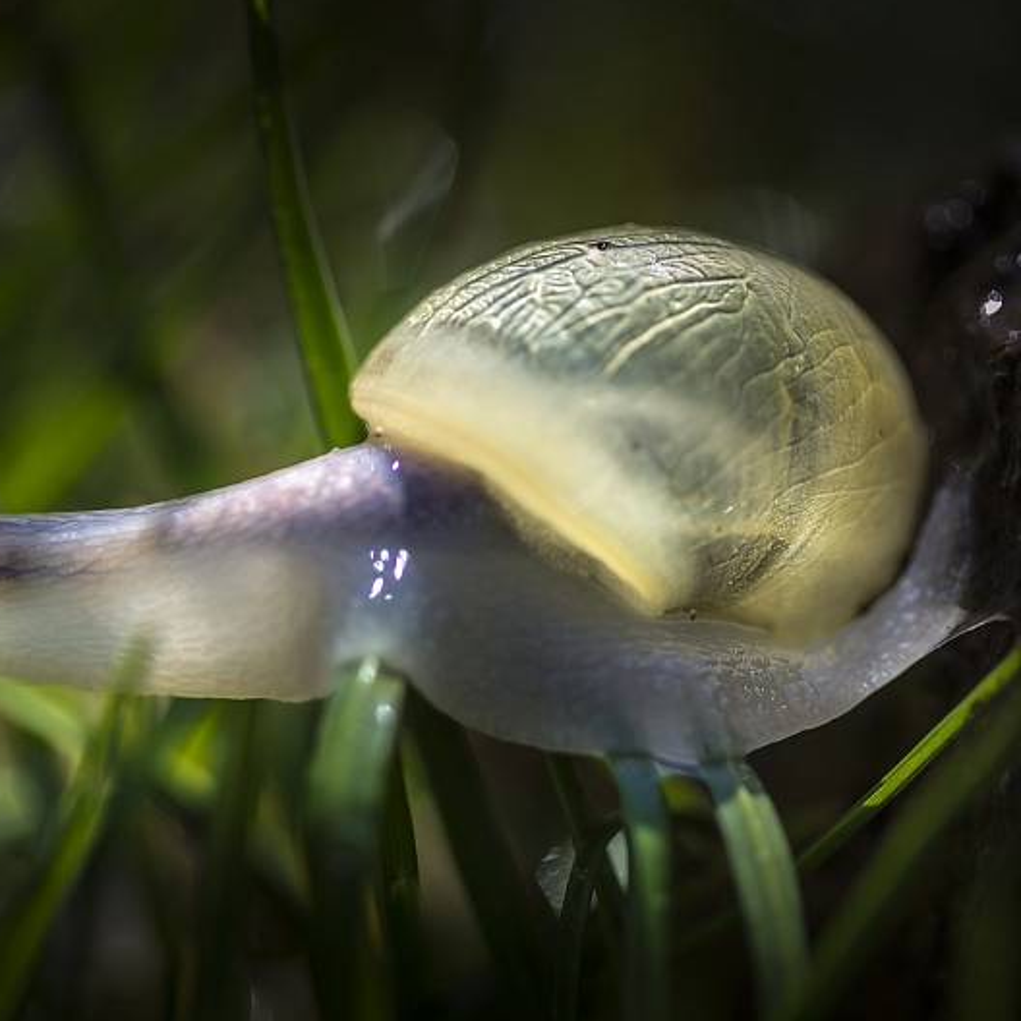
Q: Checking: how far is the snail from my camera right now?
A: 0.075 m
Q: Give me a length estimate for the yellow shell at (670, 420).
A: 0.018 m
